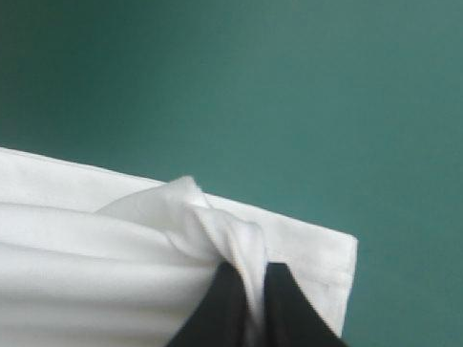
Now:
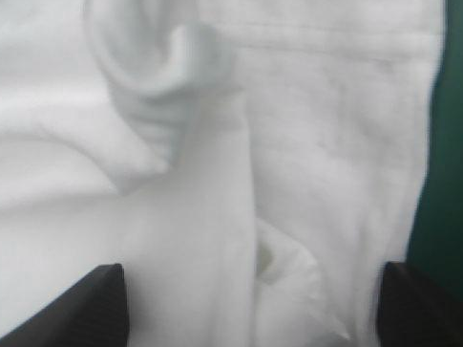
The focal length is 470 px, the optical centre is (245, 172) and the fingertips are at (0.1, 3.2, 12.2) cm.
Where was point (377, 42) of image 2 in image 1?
[324, 273]
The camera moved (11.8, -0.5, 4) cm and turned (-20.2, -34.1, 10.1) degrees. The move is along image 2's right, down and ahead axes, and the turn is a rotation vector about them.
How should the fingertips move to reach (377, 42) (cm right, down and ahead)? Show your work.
In image 1: (324, 273)
Lens distortion: small
Corrected for the turn = (324, 273) rotated by (20.2, 34.1, -10.1) degrees = (700, 53)
Parallax in x = 700 - 377 = 323 px
Pixels from centre = 700 - 245 = 455 px
Depth = (focal length * move right - pixels from centre * move ahead) / parallax = (470 * 11.8 - 455 * 4) / 323 = (5546 - 1820) / 323 = 3726 / 323 = 11.5 cm
Right of the camera = (x - centre x) * depth / focal length = (377 - 245) * 11.5 / 470 = 3.2 cm
Down from the camera = (y - centre y) * depth / focal length = (42 - 172) * 11.5 / 470 = -3.2 cm
From the fingertips = (right, down, depth) - fingertips = (3.2, -3.2, 11.5) - (0.1, 3.2, 12.2) = (3.1, -6.4, -0.7) cm
Would the fingertips close on that exact spot? no
